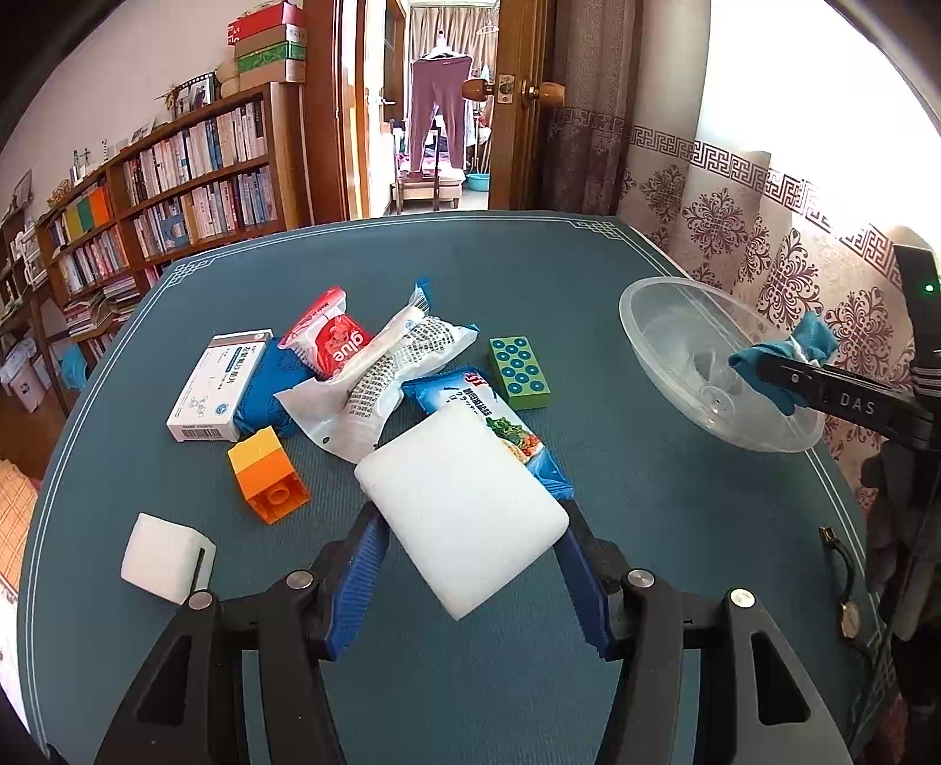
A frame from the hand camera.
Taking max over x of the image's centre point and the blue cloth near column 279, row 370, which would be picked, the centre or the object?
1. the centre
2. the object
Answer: 1
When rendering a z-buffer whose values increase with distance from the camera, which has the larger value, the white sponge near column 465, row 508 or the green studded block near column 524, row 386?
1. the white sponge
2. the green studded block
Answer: 2
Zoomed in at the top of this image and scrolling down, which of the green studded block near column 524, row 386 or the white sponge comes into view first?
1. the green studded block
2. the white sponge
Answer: 1
